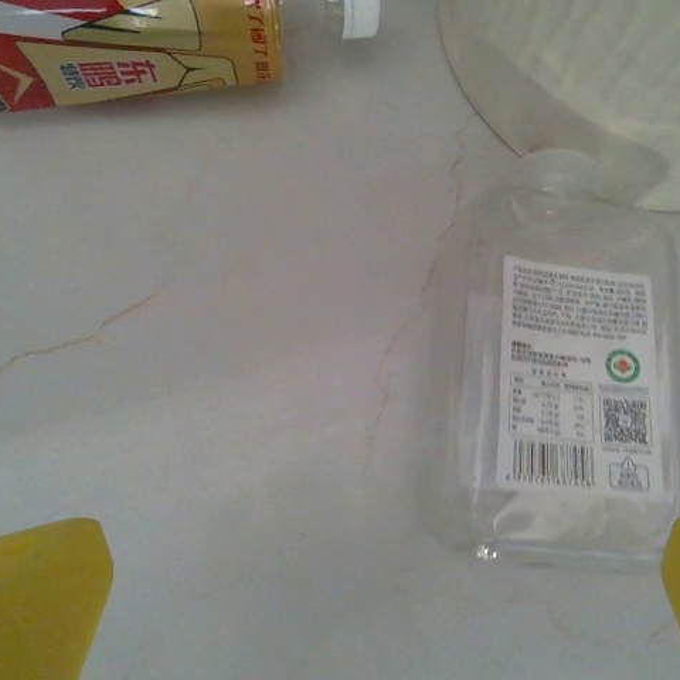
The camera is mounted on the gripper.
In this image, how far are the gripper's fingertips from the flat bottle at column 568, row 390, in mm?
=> 125 millimeters
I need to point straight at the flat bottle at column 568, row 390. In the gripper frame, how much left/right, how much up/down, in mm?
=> 66 millimeters right, then 30 millimeters down
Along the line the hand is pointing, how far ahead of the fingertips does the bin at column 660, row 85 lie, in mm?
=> 150 millimeters
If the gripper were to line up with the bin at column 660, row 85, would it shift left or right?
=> right
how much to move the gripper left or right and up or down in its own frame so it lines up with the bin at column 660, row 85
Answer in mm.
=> 99 millimeters right, then 68 millimeters up
